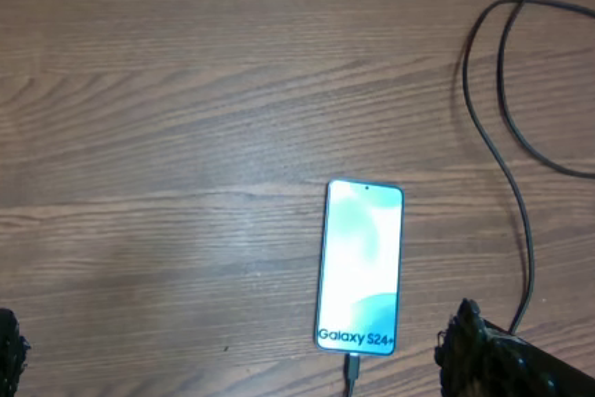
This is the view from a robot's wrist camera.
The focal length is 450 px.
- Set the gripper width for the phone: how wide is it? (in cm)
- about 7.4 cm
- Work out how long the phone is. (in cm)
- about 15.6 cm
